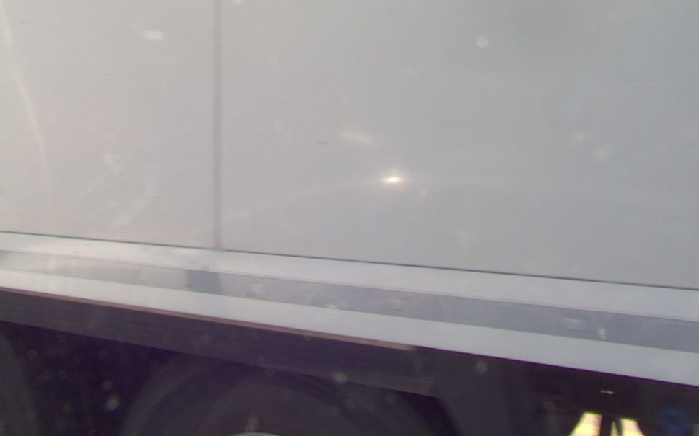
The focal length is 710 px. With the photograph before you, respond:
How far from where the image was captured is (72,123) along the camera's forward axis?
177 cm

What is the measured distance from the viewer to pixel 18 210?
1864 millimetres

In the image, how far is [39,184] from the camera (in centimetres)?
184

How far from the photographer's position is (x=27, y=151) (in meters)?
1.87

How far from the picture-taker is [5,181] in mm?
1890

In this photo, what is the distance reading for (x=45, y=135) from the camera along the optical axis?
186 centimetres

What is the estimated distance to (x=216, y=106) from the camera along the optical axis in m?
1.46
